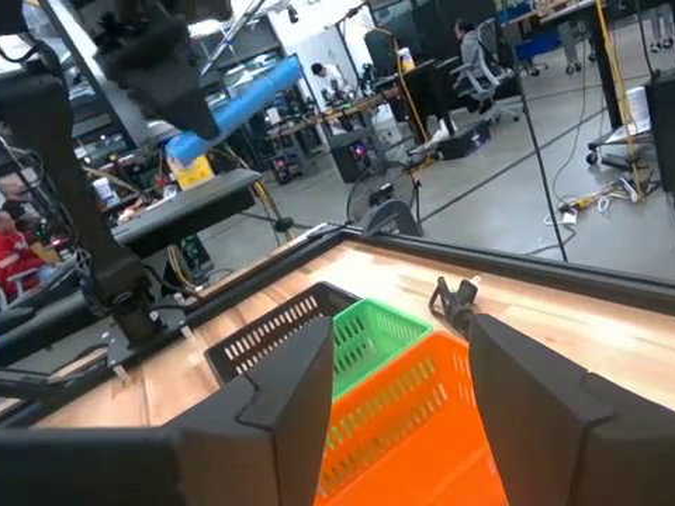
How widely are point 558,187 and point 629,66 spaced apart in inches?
71.51

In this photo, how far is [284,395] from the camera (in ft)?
0.218

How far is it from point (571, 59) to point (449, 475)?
669.8 centimetres

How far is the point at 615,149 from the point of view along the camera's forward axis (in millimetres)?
2766

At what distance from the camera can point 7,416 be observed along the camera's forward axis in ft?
2.249

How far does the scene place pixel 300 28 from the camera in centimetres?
485.7

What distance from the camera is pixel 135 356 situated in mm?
695

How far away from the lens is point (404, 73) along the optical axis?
458.1 centimetres

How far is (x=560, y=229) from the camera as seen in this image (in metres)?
2.371

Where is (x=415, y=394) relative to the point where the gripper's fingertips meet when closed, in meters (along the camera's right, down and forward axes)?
(0.041, 0.085, 0.223)

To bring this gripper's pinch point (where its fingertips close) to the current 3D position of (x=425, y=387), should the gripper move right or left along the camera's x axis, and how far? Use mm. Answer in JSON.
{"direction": "right", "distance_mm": 49}

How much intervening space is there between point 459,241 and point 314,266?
7.193 ft

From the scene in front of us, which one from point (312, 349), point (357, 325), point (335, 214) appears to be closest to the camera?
point (312, 349)

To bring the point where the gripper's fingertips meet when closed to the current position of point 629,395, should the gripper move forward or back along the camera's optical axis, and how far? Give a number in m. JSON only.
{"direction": "back", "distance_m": 0.044}

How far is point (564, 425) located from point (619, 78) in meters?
3.520

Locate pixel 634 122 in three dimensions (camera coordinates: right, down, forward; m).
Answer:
(1.764, -0.771, 2.592)

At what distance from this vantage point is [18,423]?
655mm

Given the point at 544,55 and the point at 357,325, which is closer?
the point at 357,325

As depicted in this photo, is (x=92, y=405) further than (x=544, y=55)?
No

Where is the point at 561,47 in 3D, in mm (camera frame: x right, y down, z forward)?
(3282, -3010, 6460)

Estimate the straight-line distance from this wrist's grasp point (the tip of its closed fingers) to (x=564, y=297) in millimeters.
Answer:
358

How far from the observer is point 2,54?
0.513m

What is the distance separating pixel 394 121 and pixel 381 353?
5261mm

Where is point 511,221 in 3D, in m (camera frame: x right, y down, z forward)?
(1.071, -0.194, 2.747)

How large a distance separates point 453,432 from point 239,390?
28.6cm

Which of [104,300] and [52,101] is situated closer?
[52,101]

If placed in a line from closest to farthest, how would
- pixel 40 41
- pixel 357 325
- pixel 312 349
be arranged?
1. pixel 312 349
2. pixel 357 325
3. pixel 40 41
